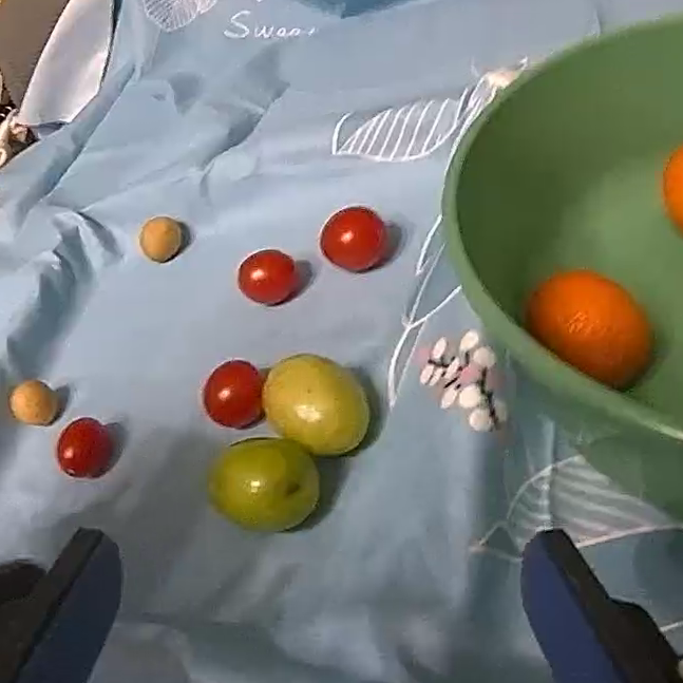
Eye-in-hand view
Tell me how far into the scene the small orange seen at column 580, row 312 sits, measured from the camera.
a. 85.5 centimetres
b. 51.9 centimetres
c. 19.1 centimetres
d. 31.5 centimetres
c. 19.1 centimetres
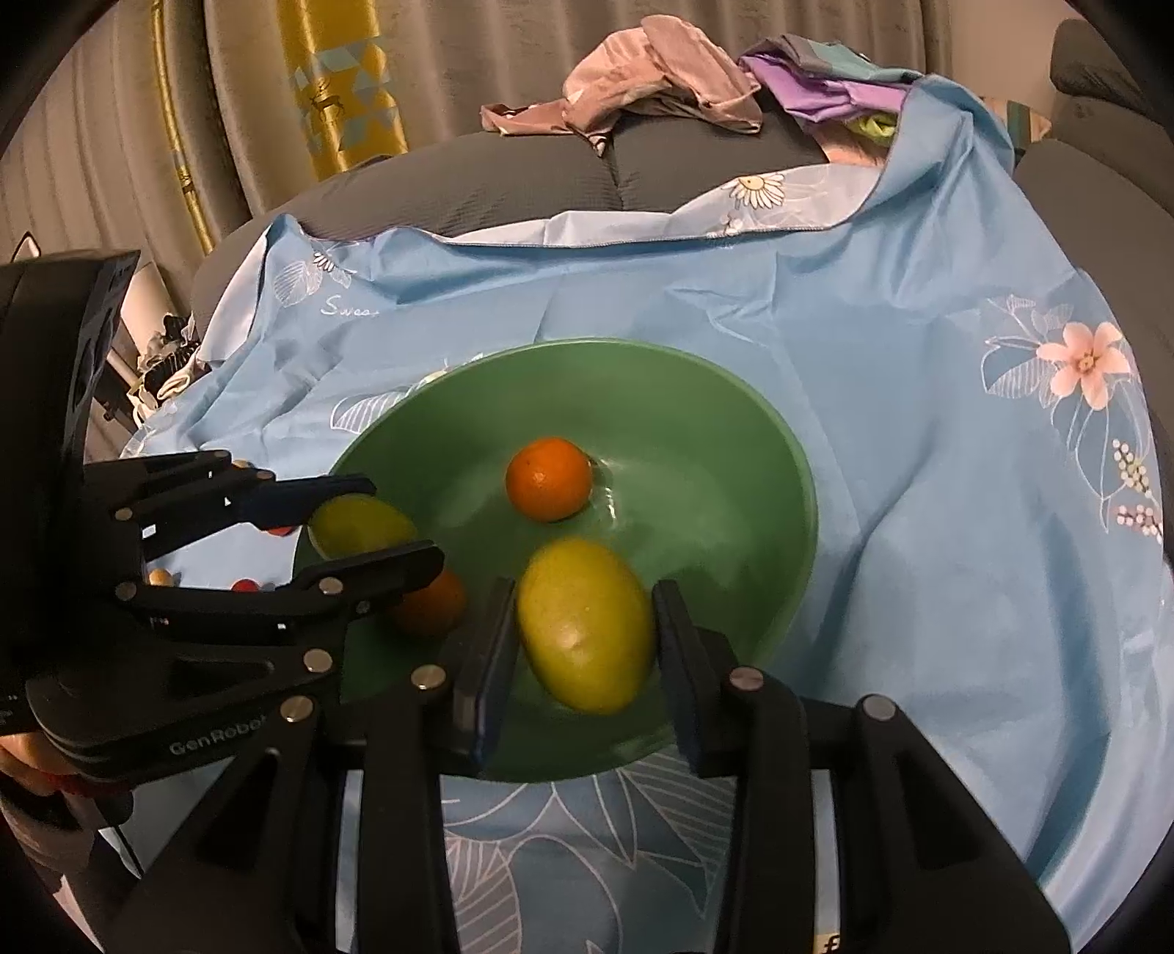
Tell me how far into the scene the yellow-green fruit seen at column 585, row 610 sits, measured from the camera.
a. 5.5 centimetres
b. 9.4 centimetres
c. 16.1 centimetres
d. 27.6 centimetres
b. 9.4 centimetres
